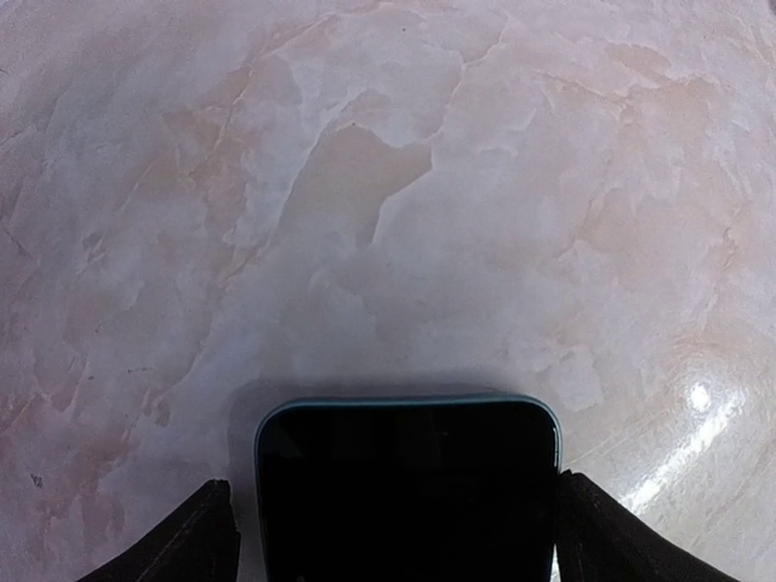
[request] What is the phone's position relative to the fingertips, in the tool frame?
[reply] Estimate: 0.7cm right, 0.7cm up and 0.2cm back.
